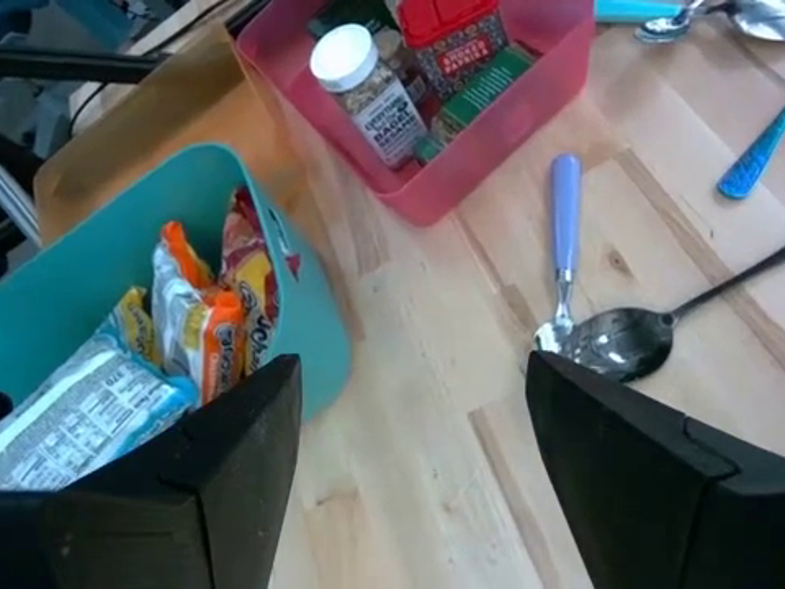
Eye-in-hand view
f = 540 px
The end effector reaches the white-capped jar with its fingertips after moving 0.022 m left, 0.063 m up and 0.270 m forward.
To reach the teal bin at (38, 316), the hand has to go left.
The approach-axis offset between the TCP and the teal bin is 0.294 m.
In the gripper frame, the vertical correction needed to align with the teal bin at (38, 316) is 0.112 m down.
